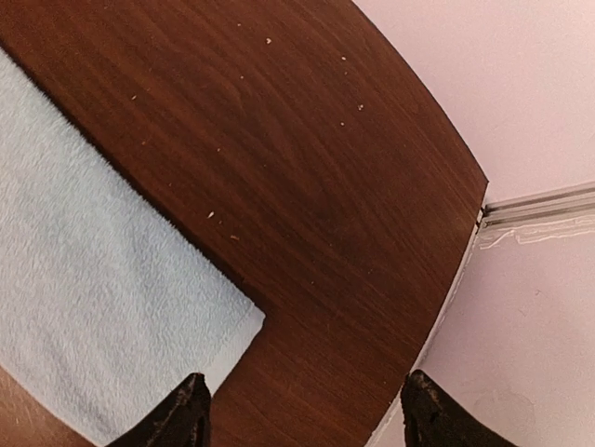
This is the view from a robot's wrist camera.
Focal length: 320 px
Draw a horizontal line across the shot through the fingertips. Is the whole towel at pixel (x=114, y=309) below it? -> No.
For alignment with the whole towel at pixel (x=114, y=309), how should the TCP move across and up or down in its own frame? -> Move the gripper 12.4 cm to the left and 3.6 cm down.
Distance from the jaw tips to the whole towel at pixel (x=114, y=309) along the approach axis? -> Roughly 7.4 cm.
